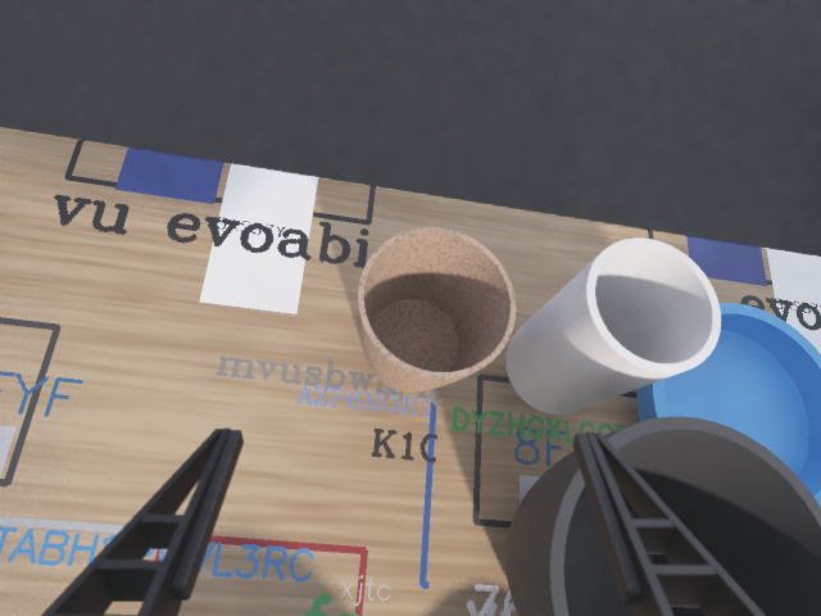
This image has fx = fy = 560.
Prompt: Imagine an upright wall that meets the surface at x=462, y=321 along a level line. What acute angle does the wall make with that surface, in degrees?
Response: 8°

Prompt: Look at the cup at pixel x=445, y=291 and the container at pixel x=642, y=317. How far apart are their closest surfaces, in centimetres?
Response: 1.5 centimeters

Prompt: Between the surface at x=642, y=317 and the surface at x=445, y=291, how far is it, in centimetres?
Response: 7.1 centimeters

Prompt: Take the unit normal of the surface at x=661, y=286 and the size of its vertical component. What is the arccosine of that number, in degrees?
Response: 90°

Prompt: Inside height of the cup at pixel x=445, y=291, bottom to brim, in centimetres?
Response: 4.6 centimeters

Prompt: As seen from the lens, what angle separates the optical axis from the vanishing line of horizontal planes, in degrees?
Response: 68°

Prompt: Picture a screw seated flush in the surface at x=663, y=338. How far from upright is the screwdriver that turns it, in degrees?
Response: 90°

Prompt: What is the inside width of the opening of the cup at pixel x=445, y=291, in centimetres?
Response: 4.7 centimeters

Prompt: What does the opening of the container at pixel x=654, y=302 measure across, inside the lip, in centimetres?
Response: 3.7 centimeters

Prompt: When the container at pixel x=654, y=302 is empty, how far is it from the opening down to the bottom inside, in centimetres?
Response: 6.8 centimeters

